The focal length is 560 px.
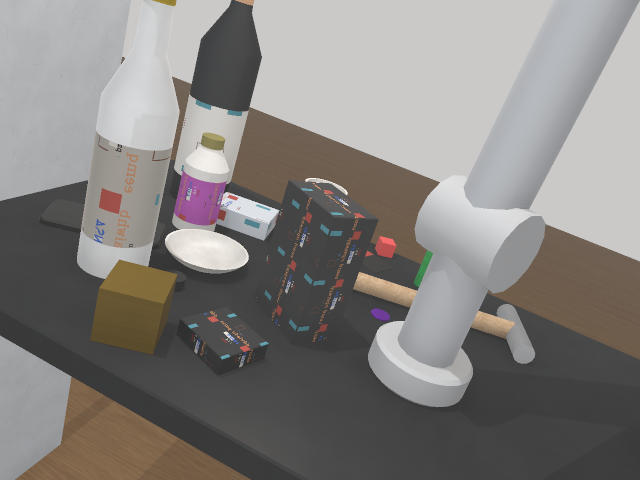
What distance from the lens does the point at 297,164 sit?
166.80 inches

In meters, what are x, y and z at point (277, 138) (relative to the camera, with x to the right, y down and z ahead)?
(-0.363, -0.868, 4.774)

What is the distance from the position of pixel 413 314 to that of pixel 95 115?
0.735m

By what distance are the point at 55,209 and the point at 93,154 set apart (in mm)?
165

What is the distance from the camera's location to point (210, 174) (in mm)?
724

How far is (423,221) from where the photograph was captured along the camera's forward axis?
541 millimetres

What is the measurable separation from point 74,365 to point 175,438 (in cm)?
110.6

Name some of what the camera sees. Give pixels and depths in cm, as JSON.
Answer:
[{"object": "bottle", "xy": [202, 185], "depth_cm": 72.9}, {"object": "bowl", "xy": [206, 250], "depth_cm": 71.7}]

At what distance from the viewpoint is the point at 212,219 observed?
762 millimetres

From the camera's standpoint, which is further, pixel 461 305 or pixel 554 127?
pixel 461 305

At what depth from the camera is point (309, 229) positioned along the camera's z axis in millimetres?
566

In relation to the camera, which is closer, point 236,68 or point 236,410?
point 236,410

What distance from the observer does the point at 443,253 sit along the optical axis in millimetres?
536

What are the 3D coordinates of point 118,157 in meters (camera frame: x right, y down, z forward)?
(-0.196, -0.080, 0.544)

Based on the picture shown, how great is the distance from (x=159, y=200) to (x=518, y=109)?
36.8 centimetres

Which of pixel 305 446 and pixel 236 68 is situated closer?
pixel 305 446

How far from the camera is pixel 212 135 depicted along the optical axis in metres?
0.736

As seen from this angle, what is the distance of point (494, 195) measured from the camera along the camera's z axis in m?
0.501
